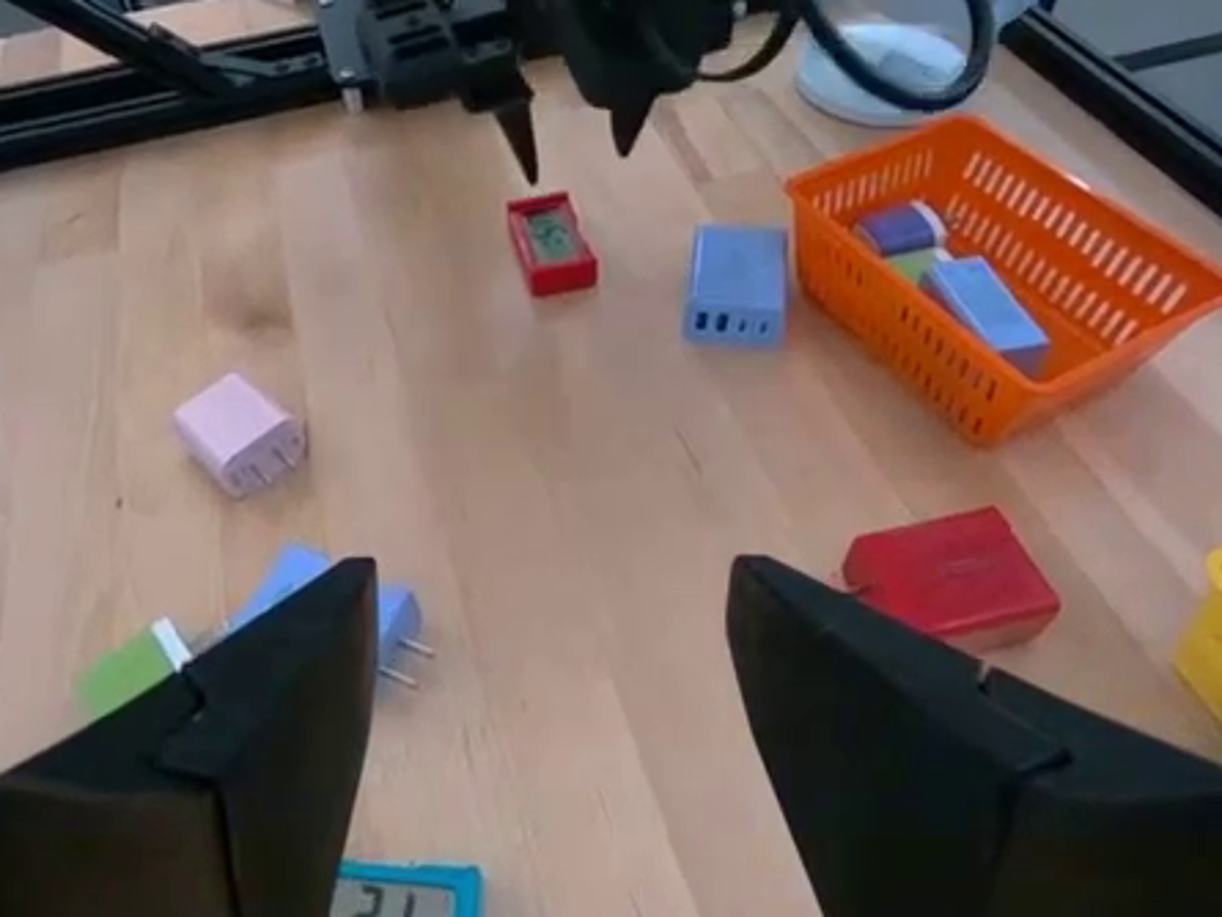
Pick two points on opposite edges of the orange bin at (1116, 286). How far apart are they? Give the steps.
Real span: about 12.2 cm
Opposite edges: (894, 369), (1069, 176)
Span in the image = sqrt((1069 - 894)^2 + (369 - 176)^2) = 261 px
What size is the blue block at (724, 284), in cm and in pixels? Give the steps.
Real span: about 4.5 cm
Opposite edges: (689, 282), (788, 289)
Span in the image = sqrt((788 - 689)^2 + (289 - 282)^2) = 99 px
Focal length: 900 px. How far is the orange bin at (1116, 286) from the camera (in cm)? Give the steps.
Depth = focal length * real span / span in the image = 900 * 12.2 / 261 = 42.1 cm
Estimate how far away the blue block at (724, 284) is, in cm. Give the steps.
Depth = focal length * real span / span in the image = 900 * 4.5 / 99 = 40.9 cm
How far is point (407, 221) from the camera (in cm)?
51.2
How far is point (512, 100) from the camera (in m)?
0.38
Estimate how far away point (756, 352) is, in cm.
42.8
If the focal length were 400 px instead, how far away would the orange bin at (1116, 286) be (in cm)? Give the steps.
Depth = focal length * real span / span in the image = 400 * 12.2 / 261 = 18.7 cm
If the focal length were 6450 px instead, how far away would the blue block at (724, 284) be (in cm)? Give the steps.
Depth = focal length * real span / span in the image = 6450 * 4.5 / 99 = 293.2 cm
